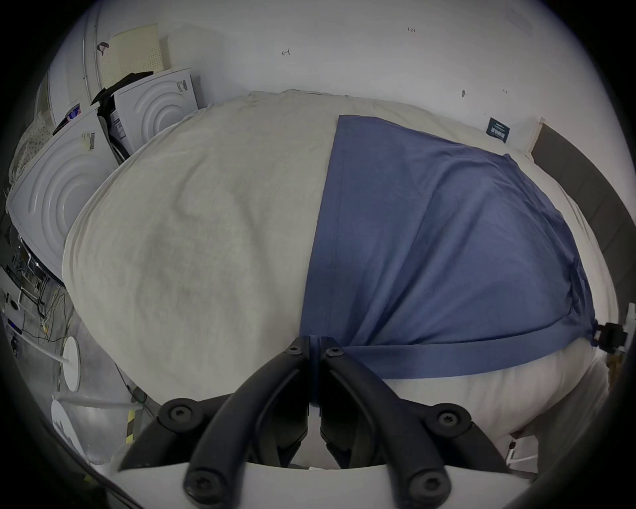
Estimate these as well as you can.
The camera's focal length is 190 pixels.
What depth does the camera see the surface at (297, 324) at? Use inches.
4.9 in
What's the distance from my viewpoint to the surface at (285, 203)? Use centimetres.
19.1 cm
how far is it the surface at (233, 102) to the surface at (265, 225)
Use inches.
35.5 in
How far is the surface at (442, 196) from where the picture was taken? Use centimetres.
19.7 cm
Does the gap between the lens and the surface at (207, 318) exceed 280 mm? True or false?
false
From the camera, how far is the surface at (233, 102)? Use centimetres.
63.7 cm
